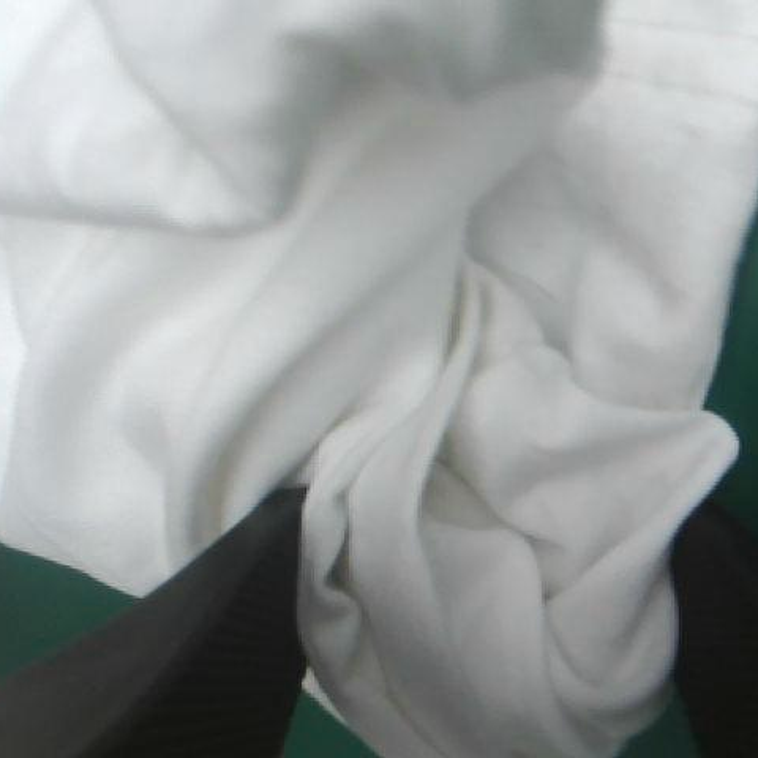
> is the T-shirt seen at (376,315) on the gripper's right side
no
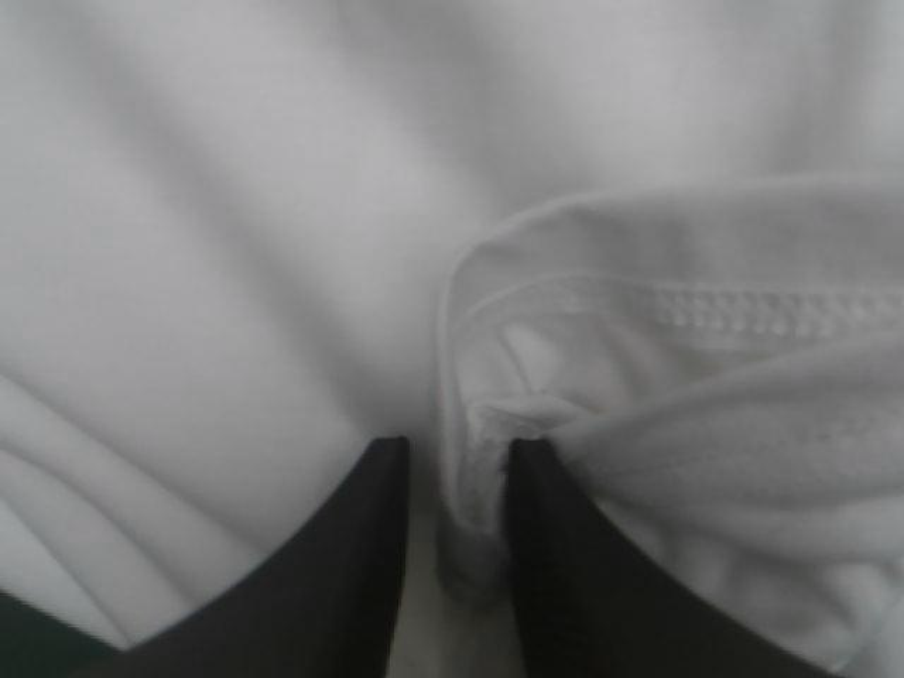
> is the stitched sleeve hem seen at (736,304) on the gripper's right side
yes
